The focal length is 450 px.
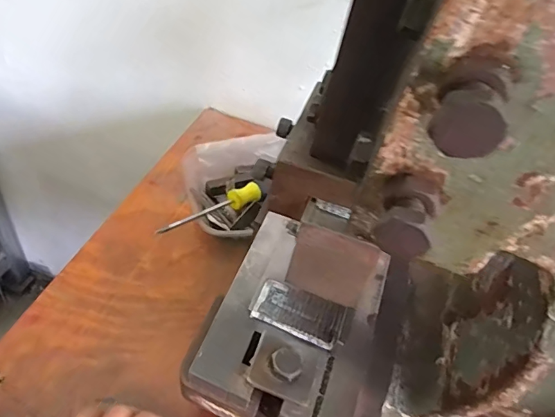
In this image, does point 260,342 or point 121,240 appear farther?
point 121,240

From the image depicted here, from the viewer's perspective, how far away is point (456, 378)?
30.4 cm

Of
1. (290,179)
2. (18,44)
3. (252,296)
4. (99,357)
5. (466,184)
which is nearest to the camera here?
(466,184)

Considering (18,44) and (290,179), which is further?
(18,44)

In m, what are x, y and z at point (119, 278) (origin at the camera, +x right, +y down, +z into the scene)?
(-0.156, 0.069, 0.427)

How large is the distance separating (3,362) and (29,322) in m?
0.040

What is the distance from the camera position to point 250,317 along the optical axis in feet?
1.025

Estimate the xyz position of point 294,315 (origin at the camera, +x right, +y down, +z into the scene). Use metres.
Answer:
(0.010, 0.074, 0.319)

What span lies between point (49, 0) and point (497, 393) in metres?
0.685

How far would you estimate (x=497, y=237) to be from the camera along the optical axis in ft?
0.556

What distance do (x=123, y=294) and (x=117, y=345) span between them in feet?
0.170

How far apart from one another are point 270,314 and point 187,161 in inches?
9.84

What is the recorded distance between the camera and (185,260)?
1.491 feet

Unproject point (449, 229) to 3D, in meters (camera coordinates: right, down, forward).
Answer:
(0.060, 0.008, 0.174)

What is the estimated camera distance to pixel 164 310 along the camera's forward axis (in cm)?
41.7

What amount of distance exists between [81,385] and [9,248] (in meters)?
0.911

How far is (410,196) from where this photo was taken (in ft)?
0.525

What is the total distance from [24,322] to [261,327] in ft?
0.745

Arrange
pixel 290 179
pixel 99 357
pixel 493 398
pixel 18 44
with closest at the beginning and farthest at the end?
pixel 290 179 → pixel 493 398 → pixel 99 357 → pixel 18 44

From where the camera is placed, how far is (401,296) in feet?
1.219

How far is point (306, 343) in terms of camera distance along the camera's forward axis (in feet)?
1.009

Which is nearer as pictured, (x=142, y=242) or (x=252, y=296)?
(x=252, y=296)

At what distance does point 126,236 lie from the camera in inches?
18.00
